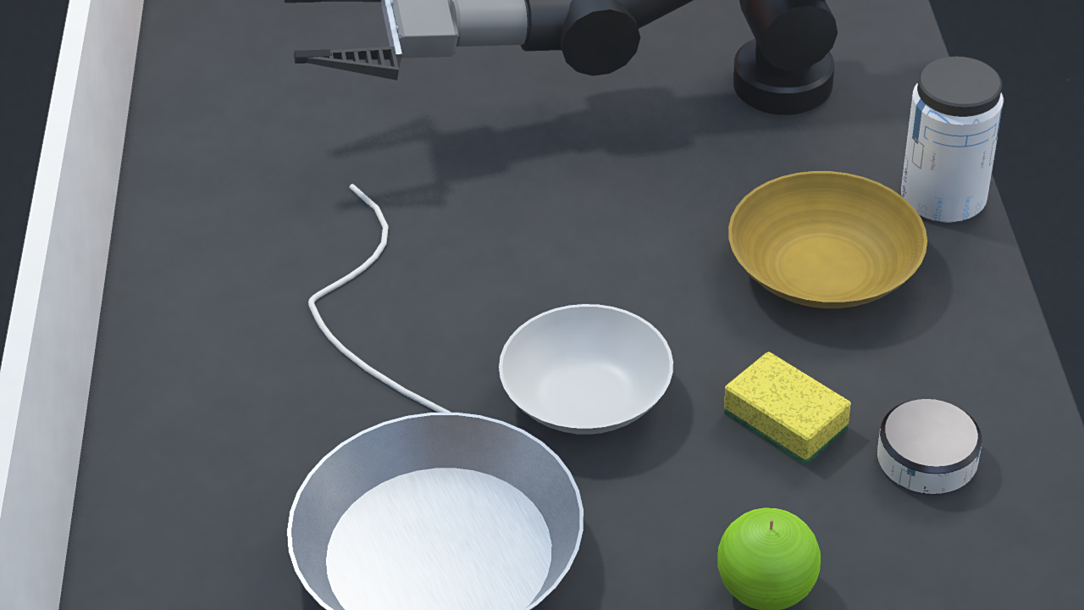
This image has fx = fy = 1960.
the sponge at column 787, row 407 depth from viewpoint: 1.68 meters.
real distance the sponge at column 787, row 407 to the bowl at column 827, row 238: 0.26 meters.
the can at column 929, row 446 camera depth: 1.64 meters.
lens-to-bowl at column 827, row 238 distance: 1.88 meters.
